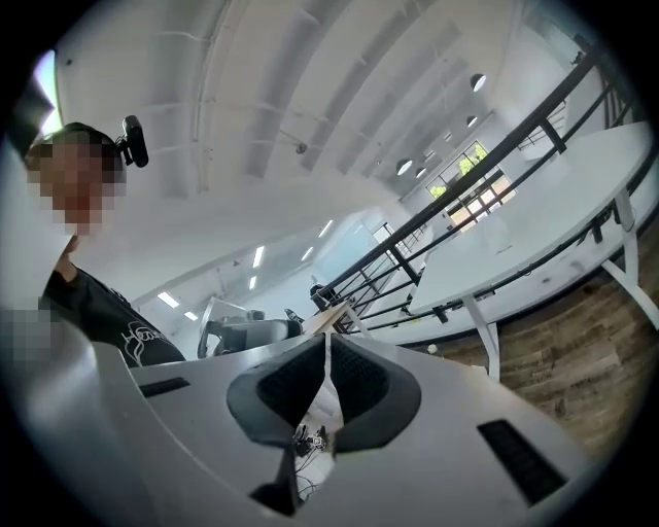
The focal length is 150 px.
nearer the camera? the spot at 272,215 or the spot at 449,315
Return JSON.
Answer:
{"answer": "spot at 449,315"}
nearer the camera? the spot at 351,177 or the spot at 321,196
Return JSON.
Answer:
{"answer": "spot at 321,196"}
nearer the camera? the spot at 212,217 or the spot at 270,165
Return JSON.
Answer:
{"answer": "spot at 212,217"}
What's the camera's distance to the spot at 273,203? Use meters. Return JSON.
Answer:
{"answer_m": 3.97}
